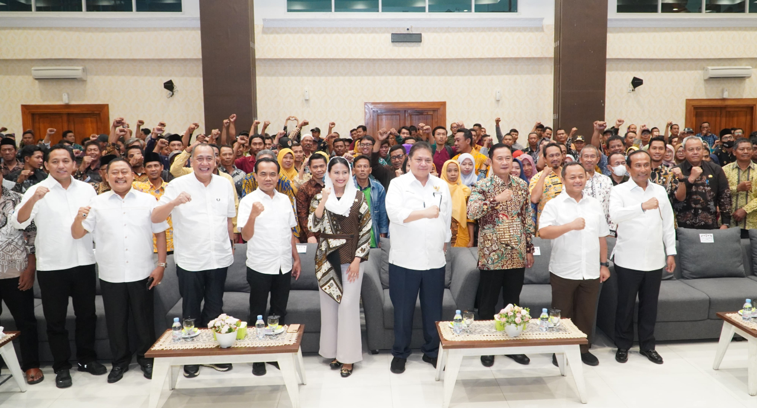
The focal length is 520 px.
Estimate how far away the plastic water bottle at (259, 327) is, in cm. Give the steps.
Edge pixels: (258, 314), (261, 339)
Actual span ≈ 15.7 cm
Span in pixels = √((261 - 258)² + (339 - 314)²) = 25 px
Depth = focal length · actual span / span in pixels = 520 · 15.7 / 25 = 326.6 cm
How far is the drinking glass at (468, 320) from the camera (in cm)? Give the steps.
Edge pixels: (468, 309), (468, 334)
Actual span ≈ 15.5 cm
Span in pixels = 334 - 309 = 25 px
Depth = focal length · actual span / span in pixels = 520 · 15.5 / 25 = 322.4 cm
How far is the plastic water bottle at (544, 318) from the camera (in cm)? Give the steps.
Edge pixels: (543, 308), (543, 332)
Actual span ≈ 15.3 cm
Span in pixels = 332 - 308 = 24 px
Depth = focal length · actual span / span in pixels = 520 · 15.3 / 24 = 331.5 cm
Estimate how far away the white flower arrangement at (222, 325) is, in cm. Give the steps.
Edge pixels: (207, 324), (239, 324)
Actual span ≈ 19.4 cm
Span in pixels = 239 - 207 = 32 px
Depth = focal length · actual span / span in pixels = 520 · 19.4 / 32 = 315.2 cm
